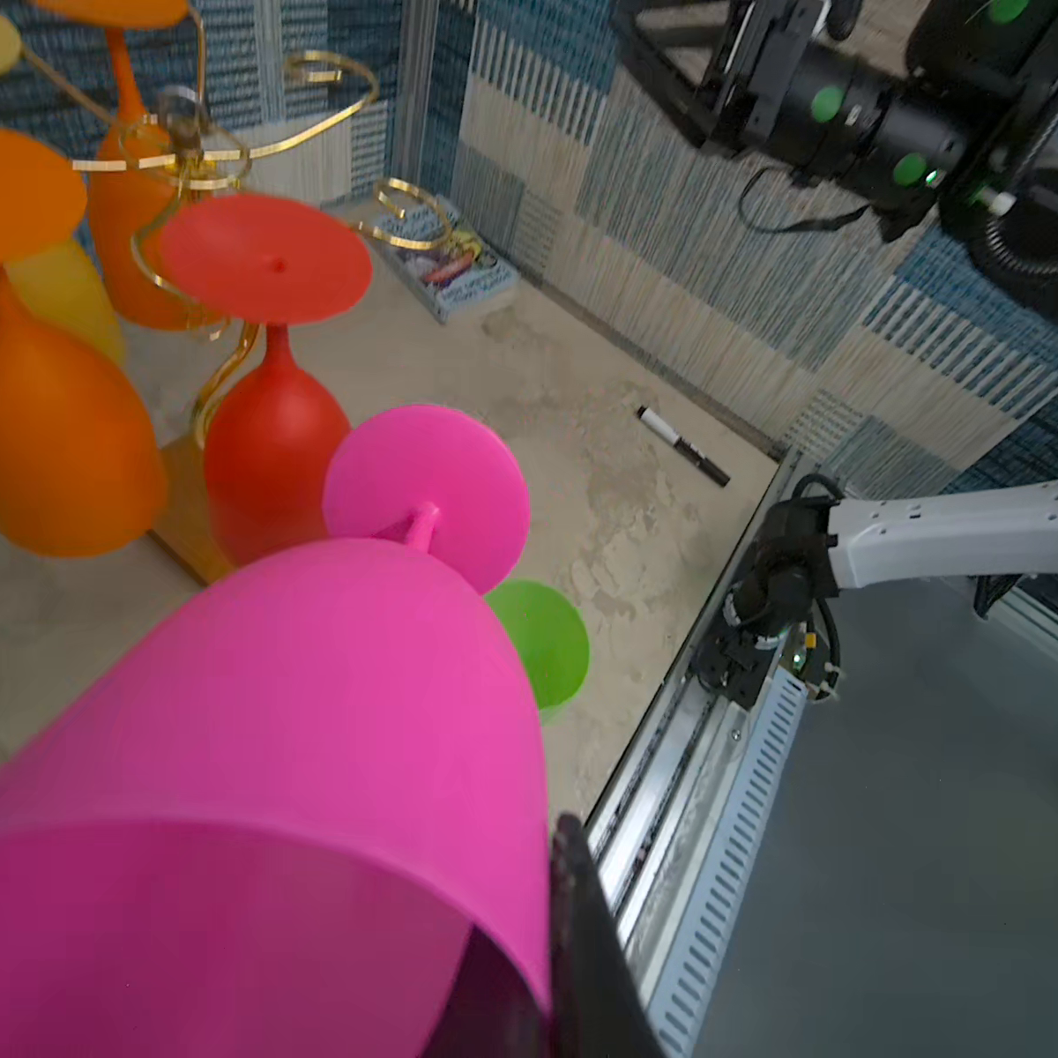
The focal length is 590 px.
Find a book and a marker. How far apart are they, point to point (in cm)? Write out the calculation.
Book: at (459, 277), depth ≈ 80.7 cm
Marker: at (665, 431), depth ≈ 77.3 cm
Offset in the image plane ≈ 33.8 cm
Depth offset = 80.7 − 77.3 = 3.4 cm
Straight-line distance = √(offset in the image plane² + depth offset²) = √(33.8² + 3.4²) = 34.0 cm
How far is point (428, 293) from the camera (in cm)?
76.8
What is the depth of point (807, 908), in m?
0.487
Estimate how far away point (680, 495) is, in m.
0.726
